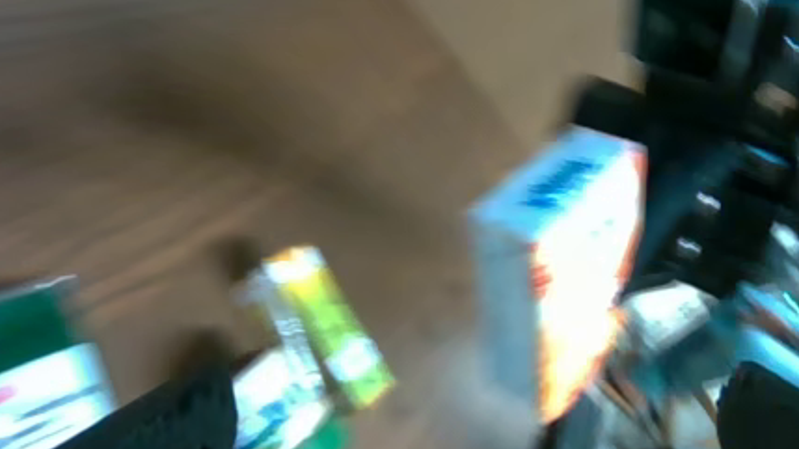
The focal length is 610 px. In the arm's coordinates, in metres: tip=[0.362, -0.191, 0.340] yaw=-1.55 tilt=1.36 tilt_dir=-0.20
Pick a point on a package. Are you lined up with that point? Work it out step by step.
Package: at (555, 222)
Where the gripper would land if lowered straight down: below the picture
Offset right in the picture ~ 0.033 m
Offset up in the picture ~ 0.058 m
Picture right, in the arm's axes = (cos(yaw), sin(yaw)) = (cos(-1.55), sin(-1.55)) = (0.021, -1.000)
Picture up, in the arm's axes = (-sin(yaw), cos(yaw)) = (1.000, 0.021)
Move = offset right * picture right + offset up * picture up = 0.033 * (0.021, -1.000) + 0.058 * (1.000, 0.021) = (0.059, -0.032) m
Goal = tip + move = (0.362, -0.191) + (0.059, -0.032) = (0.421, -0.223) m
Length of the move = sqrt(0.059**2 + (-0.032)**2) = 0.067 m
Lined up (within 0.02 m)? 0.067 >= 0.02, so no
